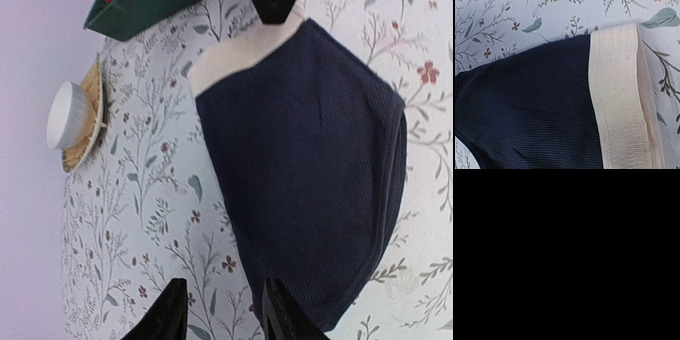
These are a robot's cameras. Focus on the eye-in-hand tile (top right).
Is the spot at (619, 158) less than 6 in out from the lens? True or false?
true

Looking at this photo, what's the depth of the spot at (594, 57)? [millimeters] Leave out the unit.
134

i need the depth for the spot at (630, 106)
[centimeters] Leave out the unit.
11.7

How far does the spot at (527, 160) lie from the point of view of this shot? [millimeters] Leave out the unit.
148

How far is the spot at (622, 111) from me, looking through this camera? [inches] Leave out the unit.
4.7

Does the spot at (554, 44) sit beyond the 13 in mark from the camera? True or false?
false

